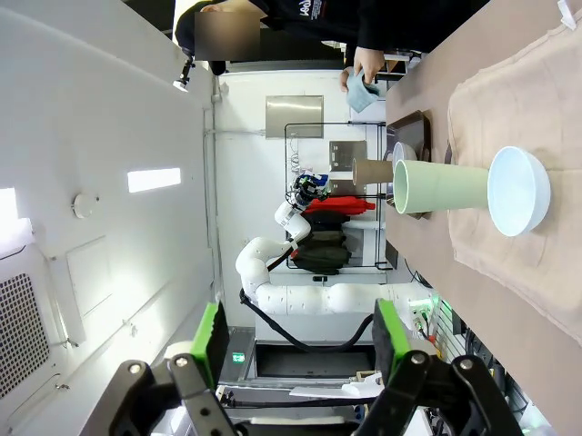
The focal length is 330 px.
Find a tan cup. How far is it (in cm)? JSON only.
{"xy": [368, 172], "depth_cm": 98.9}
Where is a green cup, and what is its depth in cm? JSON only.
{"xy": [427, 186], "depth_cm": 46.1}
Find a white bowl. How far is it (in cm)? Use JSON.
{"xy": [518, 182], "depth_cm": 35.0}
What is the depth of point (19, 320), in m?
1.219
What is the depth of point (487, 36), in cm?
42.1
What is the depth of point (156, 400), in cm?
9.3
